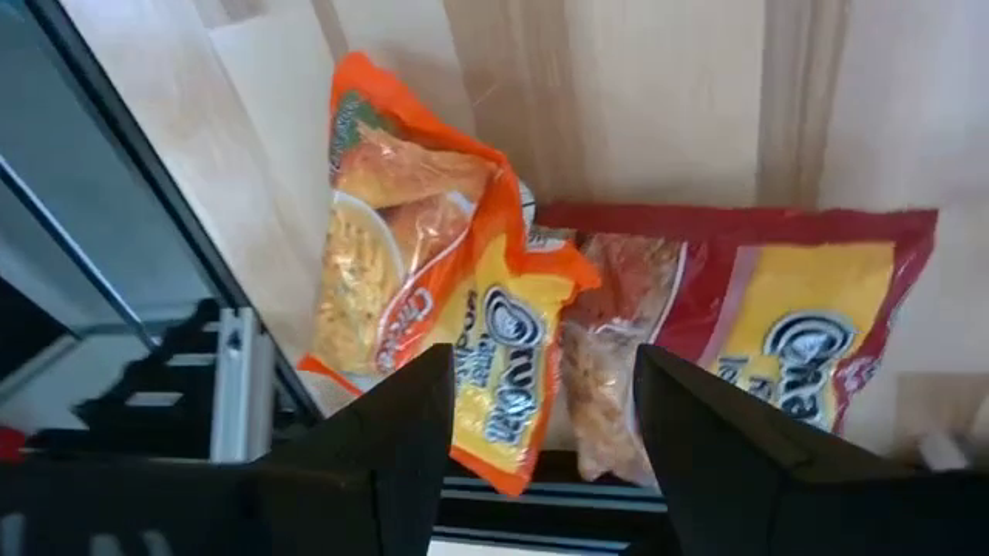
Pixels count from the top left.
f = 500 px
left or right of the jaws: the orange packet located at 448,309 left
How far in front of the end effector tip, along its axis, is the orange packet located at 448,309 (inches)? 2.0
